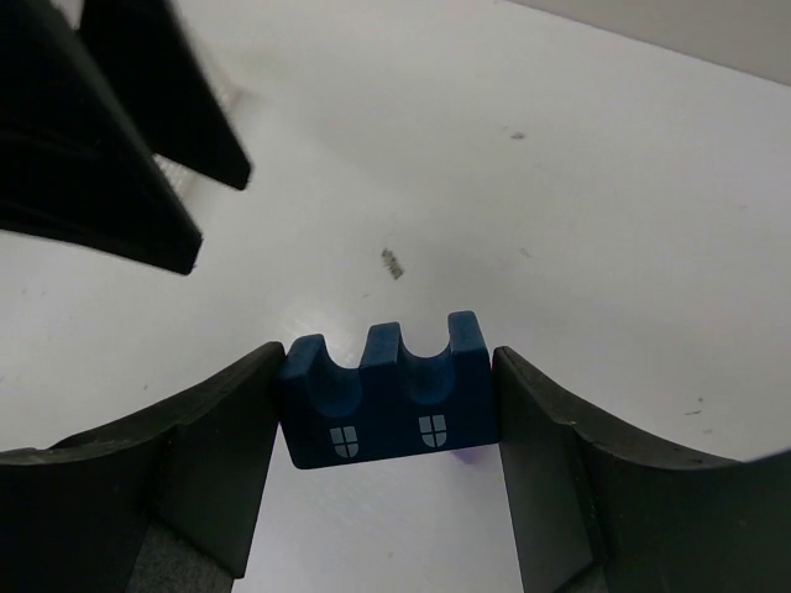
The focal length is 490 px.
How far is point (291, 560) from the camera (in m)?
0.362
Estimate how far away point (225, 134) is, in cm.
20.5
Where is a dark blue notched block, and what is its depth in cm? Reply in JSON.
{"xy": [404, 404], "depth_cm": 12.8}
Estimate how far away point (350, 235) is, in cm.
44.8
